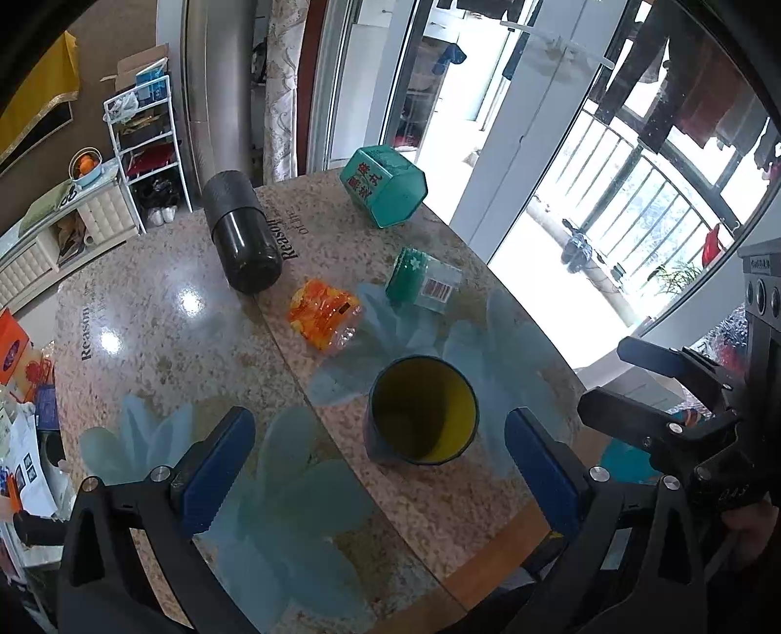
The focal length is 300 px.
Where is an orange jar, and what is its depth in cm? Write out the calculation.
Pixel: (321, 312)
Edges: (300, 334), (337, 289)
Size in the image = √((337 − 300)² + (334 − 289)²) = 58 px
True size ≈ 5.8 cm
Depth = focal length × true size ÷ size in the image = 300 × 5.8 ÷ 58 = 30.0 cm
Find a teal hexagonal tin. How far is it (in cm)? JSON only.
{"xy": [385, 188], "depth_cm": 37.2}
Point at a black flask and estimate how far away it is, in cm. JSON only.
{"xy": [242, 239], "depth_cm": 29.7}
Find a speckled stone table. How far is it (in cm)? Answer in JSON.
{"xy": [161, 341], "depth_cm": 28.1}
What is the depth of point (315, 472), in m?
0.255
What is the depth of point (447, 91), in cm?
150.1
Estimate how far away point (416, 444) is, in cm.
28.6
